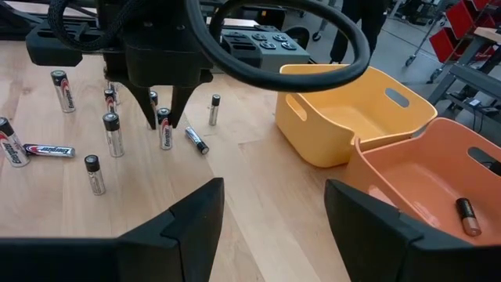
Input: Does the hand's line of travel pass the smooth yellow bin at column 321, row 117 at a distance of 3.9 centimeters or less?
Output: No
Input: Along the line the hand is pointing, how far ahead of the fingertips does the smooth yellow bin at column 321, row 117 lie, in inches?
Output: 6.5 inches
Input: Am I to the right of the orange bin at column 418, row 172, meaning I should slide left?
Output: No
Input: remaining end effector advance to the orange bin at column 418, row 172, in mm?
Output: 218 millimeters
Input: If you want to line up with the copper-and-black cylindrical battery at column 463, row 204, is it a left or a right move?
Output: Right
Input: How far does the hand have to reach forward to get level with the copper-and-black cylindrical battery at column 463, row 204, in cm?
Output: 16.3 centimeters
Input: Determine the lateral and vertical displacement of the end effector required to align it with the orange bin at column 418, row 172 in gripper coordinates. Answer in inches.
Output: Right: 8.7 inches, down: 4.2 inches
